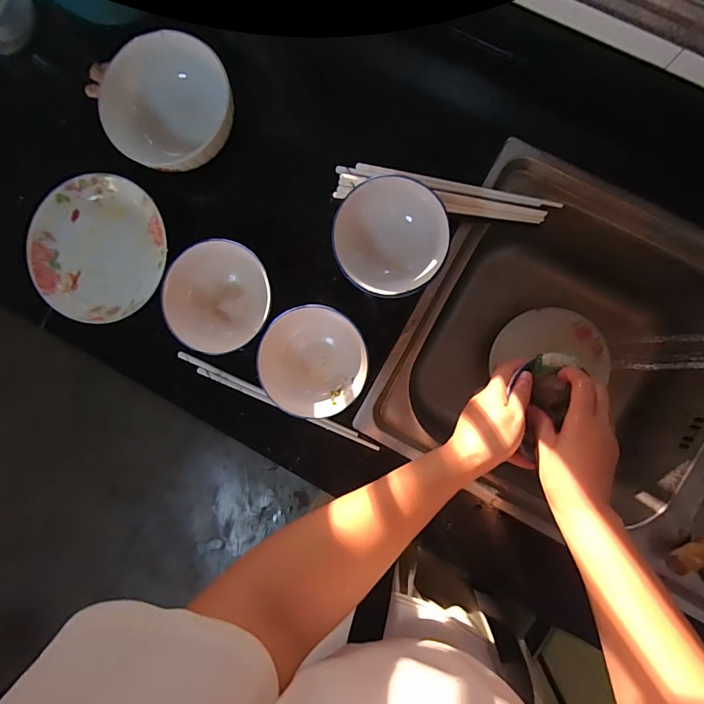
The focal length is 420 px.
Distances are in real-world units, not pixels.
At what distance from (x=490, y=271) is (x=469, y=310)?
0.069 metres

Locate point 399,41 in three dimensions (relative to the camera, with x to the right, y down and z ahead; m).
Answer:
(0.067, -0.439, 0.595)

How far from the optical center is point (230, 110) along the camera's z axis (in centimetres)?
48.2

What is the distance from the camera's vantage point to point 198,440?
1373 mm

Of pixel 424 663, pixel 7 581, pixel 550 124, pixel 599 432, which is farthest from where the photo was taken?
pixel 7 581

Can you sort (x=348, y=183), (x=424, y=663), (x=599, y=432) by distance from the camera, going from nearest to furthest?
(x=424, y=663) < (x=599, y=432) < (x=348, y=183)

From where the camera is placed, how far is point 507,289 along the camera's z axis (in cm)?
67.7

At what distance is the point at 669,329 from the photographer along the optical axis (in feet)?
1.994

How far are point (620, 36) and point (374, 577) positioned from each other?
57.0 centimetres

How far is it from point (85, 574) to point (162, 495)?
0.296 metres

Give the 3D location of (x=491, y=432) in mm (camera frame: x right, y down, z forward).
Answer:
(131, 76, 397)

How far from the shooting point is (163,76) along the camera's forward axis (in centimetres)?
49.3

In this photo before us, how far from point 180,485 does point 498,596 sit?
1.139 m

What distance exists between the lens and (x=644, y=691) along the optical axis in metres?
0.298

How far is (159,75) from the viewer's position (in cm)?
49.2

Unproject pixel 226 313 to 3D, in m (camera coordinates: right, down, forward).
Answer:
(-0.155, -0.048, 0.520)

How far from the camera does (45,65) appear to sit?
1.922 feet

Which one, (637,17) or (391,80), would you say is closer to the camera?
(637,17)

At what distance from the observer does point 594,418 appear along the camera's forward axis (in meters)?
0.398

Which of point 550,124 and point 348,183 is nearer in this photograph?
point 348,183

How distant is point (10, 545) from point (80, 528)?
17.0 cm

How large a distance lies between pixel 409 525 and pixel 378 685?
4.39 inches

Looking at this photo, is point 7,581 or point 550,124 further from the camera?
point 7,581
